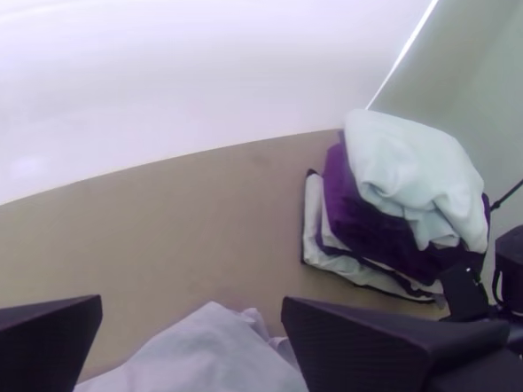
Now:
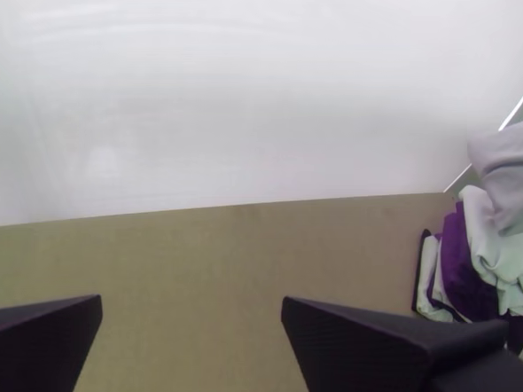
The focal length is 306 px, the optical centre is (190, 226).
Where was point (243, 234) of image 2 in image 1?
[73, 215]
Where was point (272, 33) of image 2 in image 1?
out of view
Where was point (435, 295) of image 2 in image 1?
[326, 241]
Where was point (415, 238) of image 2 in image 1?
[297, 182]
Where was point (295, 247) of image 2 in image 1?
[134, 218]
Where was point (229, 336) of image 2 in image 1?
hidden
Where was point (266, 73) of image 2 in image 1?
[68, 40]
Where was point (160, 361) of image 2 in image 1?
hidden
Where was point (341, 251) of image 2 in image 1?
[194, 212]
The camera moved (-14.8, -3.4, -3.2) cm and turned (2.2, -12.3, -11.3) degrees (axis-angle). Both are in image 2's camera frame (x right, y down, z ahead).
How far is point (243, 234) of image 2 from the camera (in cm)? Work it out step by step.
Match in image 1: (73, 215)
Lens distortion: too large to triangulate
Estimated depth ≈ 45.7 cm
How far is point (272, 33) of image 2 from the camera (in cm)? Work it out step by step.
Match in image 1: out of view, so can't triangulate
Estimated depth ≈ 33.9 cm
